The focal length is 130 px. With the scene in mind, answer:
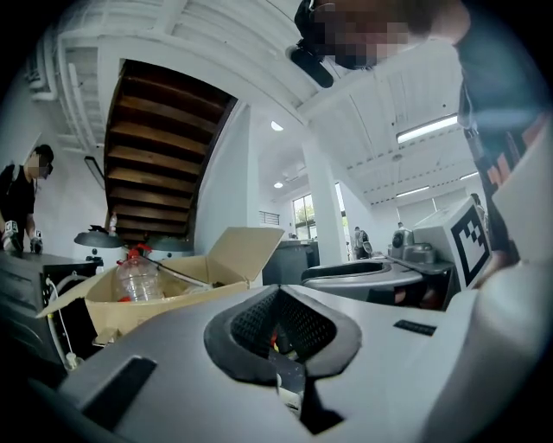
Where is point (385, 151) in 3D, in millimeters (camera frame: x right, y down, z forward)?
(2295, -1472, 2095)

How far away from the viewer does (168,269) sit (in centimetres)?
55.0

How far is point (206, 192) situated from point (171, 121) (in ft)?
3.58

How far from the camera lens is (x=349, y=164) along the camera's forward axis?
2.66 m

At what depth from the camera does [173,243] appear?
3.628ft

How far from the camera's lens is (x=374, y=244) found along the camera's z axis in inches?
195.47

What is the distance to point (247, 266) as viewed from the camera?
531 millimetres

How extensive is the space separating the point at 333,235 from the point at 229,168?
4.122 feet

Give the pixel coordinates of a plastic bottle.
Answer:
[136, 278]

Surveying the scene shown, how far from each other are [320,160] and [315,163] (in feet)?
0.23

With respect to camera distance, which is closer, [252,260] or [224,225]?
[252,260]

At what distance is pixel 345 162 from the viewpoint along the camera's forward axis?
8.415 ft

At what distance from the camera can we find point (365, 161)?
248.9 cm

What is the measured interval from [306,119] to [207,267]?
6.335 ft

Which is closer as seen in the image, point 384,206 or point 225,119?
point 225,119

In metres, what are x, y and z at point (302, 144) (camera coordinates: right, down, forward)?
(0.362, -1.106, 1.690)

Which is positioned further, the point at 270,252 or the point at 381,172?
the point at 381,172

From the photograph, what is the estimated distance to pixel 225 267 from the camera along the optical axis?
2.024 ft

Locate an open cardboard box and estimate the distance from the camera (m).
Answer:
[173, 286], 0.641 m
